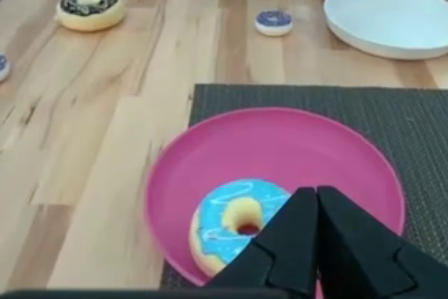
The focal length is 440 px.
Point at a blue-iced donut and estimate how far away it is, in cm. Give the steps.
Location: (238, 208)
Opposite edges: (194, 255), (262, 181)
Size in pixels = sqrt((262 - 194)^2 + (255 - 181)^2) = 100 px
Actual size: about 7.3 cm
Depth = focal length * actual size / size in pixels = 440 * 7.3 / 100 = 32.1 cm
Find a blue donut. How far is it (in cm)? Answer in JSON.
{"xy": [223, 242], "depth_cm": 28.7}
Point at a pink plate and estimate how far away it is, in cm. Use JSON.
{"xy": [280, 146], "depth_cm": 40.1}
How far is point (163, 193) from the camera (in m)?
0.343
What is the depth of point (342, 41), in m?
0.580
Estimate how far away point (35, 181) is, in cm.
36.2
